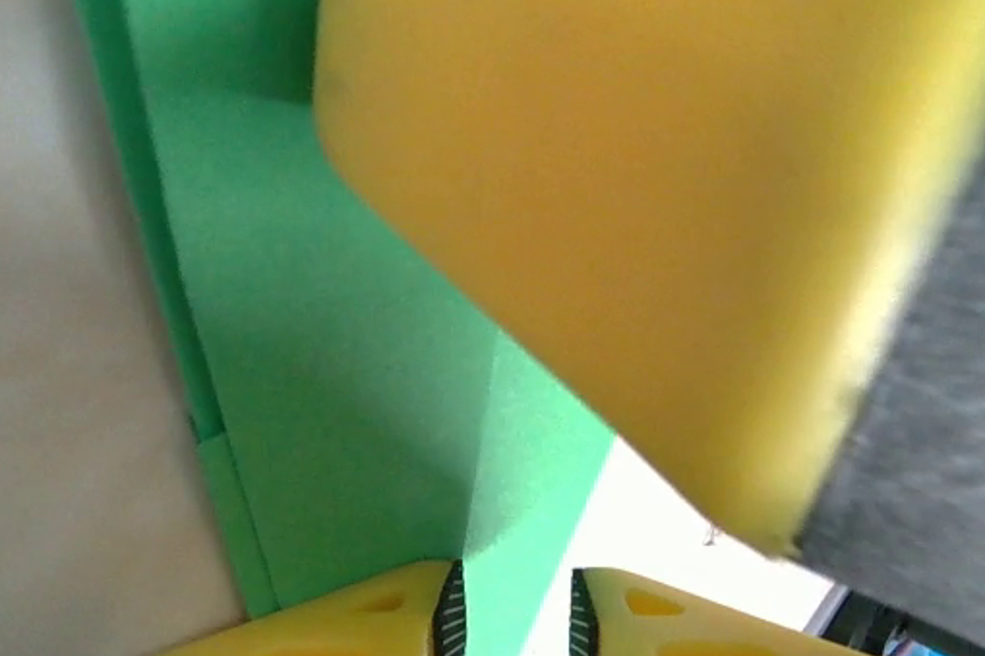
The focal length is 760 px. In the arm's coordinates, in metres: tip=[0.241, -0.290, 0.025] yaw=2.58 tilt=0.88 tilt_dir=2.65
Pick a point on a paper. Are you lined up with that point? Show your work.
Paper: pixel (331, 357)
Where the gripper would land if lowered straight down: (473, 574)
Error right in the picture: about -0.018 m
Error up in the picture: about 0.037 m
Picture right, in the arm's axes = (cos(yaw), sin(yaw)) = (cos(2.58), sin(2.58)) = (-0.846, 0.533)
Picture up, in the arm's axes = (-sin(yaw), cos(yaw)) = (-0.533, -0.846)
Move = error right * picture right + error up * picture up = -0.018 * (-0.846, 0.533) + 0.037 * (-0.533, -0.846) = (-0.004, -0.041) m
Target = tip + move = (0.241, -0.290) + (-0.004, -0.041) = (0.237, -0.331) m
Length of the move = sqrt((-0.004)^2 + (-0.041)^2) = 0.041 m
Lined up (within 0.02 m)? 0.041 >= 0.02, so no
